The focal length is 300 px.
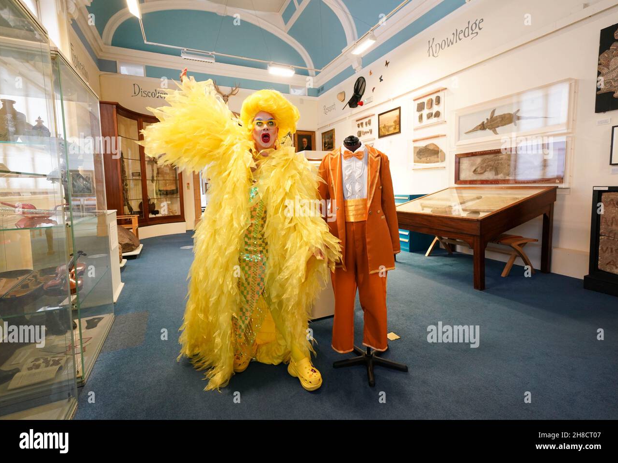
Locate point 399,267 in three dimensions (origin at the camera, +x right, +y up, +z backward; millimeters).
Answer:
(1406, -557, -4748)

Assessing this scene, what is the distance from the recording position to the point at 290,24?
850 cm

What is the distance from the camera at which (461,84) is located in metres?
5.22

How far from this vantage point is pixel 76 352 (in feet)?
6.93

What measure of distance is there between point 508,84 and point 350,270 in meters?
4.42

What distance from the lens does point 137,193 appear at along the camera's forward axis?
7814 mm

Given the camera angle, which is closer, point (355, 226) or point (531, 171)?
point (355, 226)

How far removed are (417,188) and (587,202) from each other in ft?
9.61

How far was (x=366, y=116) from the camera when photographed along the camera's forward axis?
25.4ft

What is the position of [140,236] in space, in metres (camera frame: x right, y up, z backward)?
(-4.31, -0.12, -7.81)

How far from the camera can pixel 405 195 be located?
233 inches

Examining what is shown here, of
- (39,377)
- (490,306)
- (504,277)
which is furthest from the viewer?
(504,277)

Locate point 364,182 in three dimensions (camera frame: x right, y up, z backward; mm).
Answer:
(355, 316, -1960)

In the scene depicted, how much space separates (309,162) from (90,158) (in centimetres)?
201

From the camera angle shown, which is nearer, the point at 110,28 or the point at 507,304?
the point at 507,304

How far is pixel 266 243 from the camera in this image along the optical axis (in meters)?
2.02

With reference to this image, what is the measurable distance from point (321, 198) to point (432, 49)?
5.23 metres

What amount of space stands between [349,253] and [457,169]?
4.35 meters

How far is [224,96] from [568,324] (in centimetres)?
876

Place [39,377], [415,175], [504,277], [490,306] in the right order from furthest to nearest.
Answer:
[415,175]
[504,277]
[490,306]
[39,377]

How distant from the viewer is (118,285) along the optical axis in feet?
12.5

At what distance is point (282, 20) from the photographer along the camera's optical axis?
8536 millimetres
